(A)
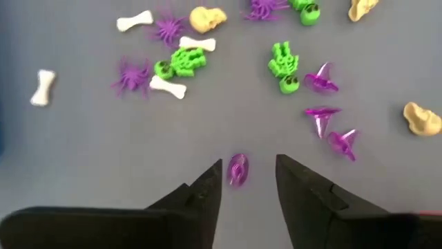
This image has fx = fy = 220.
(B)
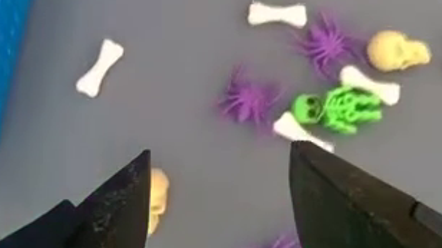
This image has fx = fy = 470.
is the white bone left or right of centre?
Left.
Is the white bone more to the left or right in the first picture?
Left.
